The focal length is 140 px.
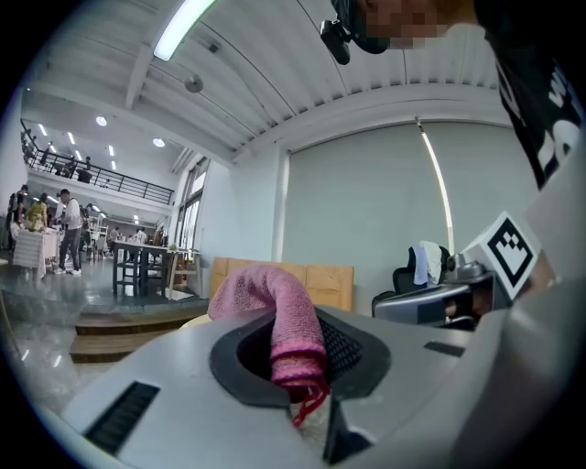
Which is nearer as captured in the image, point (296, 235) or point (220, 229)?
point (296, 235)

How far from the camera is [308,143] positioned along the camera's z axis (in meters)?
1.715

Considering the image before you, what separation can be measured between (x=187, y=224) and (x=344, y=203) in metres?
5.232

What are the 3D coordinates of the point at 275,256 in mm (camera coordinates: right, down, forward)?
(-216, 258, 1579)

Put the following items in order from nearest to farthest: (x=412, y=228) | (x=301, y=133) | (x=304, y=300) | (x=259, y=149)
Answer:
(x=304, y=300), (x=412, y=228), (x=301, y=133), (x=259, y=149)

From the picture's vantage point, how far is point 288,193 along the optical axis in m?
1.787

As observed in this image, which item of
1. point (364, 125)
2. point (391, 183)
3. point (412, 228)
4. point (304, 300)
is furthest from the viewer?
point (364, 125)

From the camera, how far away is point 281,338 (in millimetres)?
63

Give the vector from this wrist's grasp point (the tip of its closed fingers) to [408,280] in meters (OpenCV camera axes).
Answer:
(0.760, 0.255, 0.631)

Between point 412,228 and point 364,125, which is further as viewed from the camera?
point 364,125

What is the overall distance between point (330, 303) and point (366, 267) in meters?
0.478

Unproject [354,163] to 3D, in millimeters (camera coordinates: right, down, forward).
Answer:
(688, -805, 1383)

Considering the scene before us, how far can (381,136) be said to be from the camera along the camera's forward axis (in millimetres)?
1248

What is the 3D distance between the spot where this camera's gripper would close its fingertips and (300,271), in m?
1.184

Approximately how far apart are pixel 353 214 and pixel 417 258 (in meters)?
0.729

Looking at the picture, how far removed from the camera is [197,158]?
471.3cm

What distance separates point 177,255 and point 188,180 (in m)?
5.409

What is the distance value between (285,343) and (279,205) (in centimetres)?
171.1

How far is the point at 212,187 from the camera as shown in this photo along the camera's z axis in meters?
2.739

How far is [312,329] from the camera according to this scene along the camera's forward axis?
6.8 cm

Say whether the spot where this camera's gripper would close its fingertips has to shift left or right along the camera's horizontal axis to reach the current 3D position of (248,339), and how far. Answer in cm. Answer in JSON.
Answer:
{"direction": "left", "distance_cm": 3.1}

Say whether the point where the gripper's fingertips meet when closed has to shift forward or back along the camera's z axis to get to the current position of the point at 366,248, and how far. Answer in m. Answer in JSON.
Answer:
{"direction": "forward", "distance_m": 1.099}

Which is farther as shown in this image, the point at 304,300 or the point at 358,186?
the point at 358,186

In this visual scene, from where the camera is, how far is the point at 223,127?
67.43 inches

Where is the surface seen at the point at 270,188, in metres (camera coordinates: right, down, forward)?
(-0.304, -0.610, 1.742)

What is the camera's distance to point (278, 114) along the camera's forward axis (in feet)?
5.171

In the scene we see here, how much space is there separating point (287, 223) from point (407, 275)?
4.400 feet
